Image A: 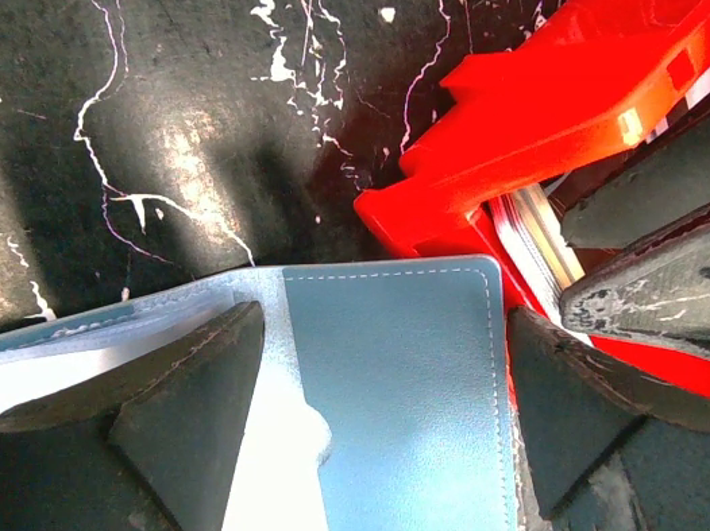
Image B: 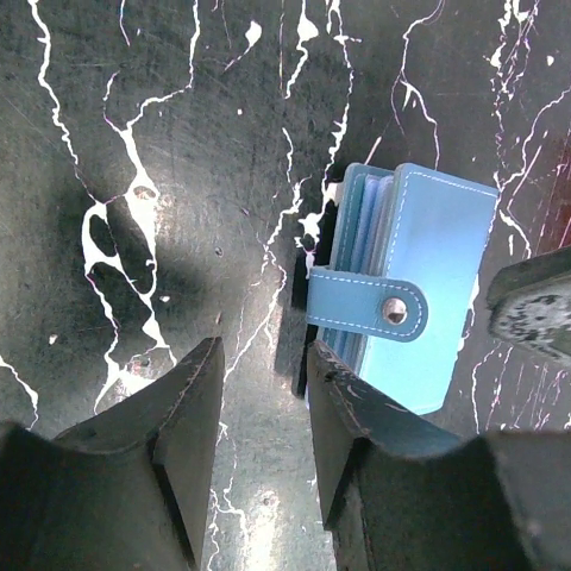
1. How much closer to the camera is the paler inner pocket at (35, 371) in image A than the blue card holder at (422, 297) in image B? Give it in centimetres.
4.3 centimetres
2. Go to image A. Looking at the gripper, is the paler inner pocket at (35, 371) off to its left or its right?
left
